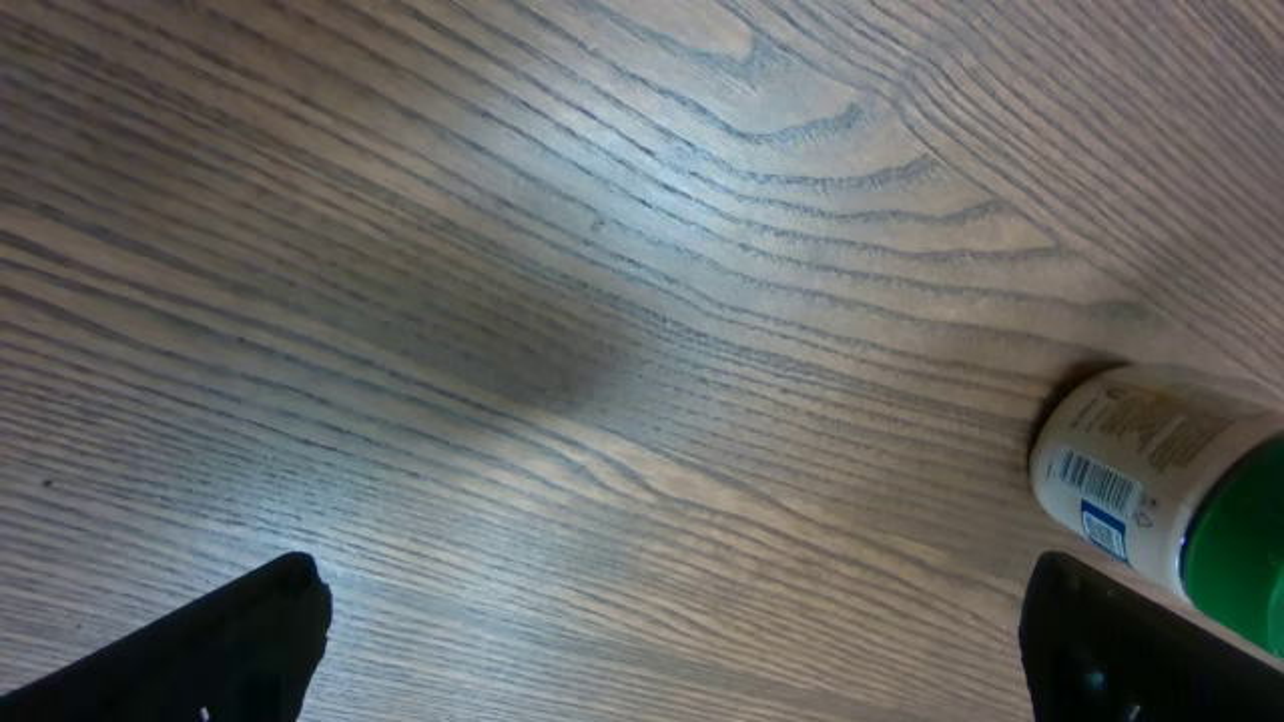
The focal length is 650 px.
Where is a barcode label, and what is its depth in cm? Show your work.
Position in the image: (1086, 474)
Edges: (1058, 461), (1130, 501)
Size in the image = sqrt((1130 - 1058)**2 + (501 - 461)**2) = 82 px
Physical size ~ 2.7 cm
Distance = focal length * physical size / size in the image = 650 * 2.7 / 82 = 21.4 cm
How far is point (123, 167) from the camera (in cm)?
15.3
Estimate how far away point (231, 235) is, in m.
0.163
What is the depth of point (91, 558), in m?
0.179
